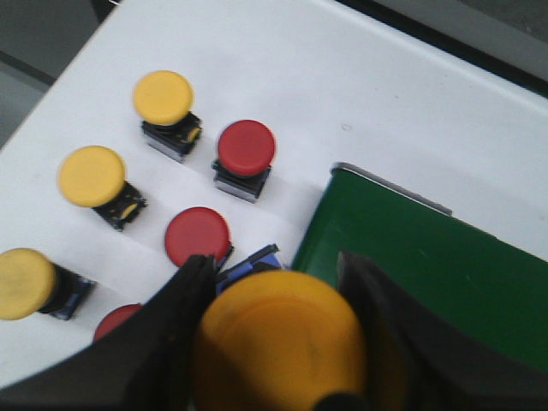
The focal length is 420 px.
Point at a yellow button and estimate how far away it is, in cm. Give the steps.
Position in the image: (92, 173)
Edges: (58, 176), (124, 176)
Apparent size = 124 - 58 = 66 px
Physical size: about 3.7 cm
Depth = focal length * physical size / apparent size = 420 * 3.7 / 66 = 23.5 cm
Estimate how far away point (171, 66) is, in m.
0.362
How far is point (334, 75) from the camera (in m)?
0.376
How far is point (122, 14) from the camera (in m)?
0.373
